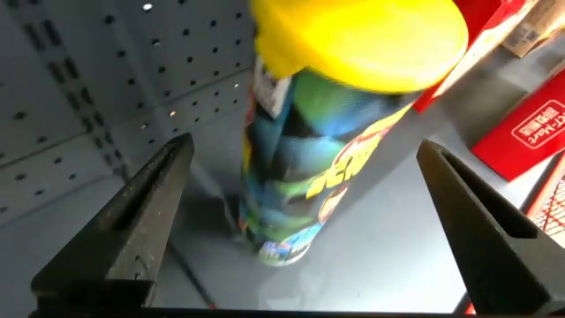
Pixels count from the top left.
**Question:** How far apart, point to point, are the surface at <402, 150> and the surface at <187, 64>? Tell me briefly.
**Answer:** Roughly 23.1 centimeters.

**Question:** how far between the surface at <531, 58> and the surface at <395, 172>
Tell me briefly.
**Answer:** Approximately 39.9 centimeters.

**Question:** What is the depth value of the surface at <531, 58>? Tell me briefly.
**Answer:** Somewhere near 48.3 centimeters.

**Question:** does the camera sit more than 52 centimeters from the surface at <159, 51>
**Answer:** No.

